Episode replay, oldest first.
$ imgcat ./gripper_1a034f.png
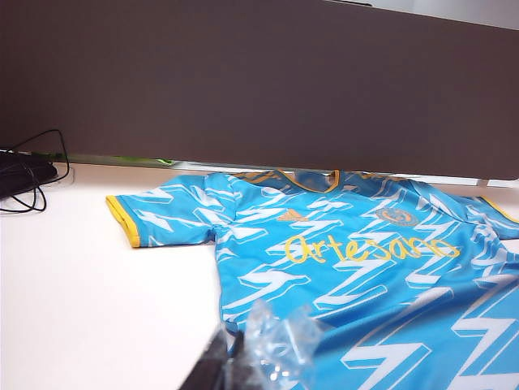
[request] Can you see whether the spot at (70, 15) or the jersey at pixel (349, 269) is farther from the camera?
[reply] the spot at (70, 15)
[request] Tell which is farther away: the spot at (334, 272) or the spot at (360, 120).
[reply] the spot at (360, 120)
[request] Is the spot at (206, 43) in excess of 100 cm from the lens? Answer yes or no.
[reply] no
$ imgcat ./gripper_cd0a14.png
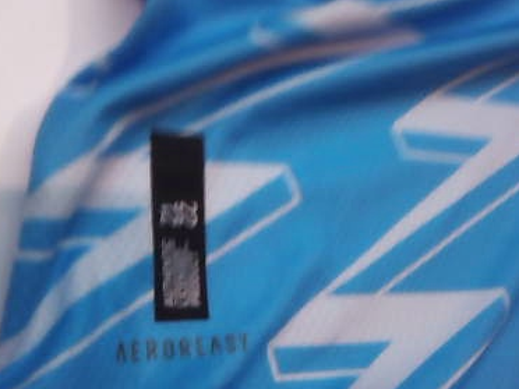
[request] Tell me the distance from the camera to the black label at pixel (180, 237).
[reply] approx. 17.5 cm
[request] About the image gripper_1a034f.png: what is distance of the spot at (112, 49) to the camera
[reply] approx. 62.5 cm
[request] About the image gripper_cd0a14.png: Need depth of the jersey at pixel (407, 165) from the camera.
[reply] approx. 22.1 cm
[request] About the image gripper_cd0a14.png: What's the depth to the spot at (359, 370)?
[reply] approx. 19.6 cm
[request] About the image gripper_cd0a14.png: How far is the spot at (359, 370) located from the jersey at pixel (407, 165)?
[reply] approx. 7.2 cm
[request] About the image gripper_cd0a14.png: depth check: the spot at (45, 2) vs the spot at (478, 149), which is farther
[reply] the spot at (478, 149)
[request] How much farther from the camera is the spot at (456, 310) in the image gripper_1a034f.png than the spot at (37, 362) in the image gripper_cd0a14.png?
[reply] 27.3 cm
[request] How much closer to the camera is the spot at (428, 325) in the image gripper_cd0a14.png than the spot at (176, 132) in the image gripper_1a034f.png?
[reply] 49.9 cm
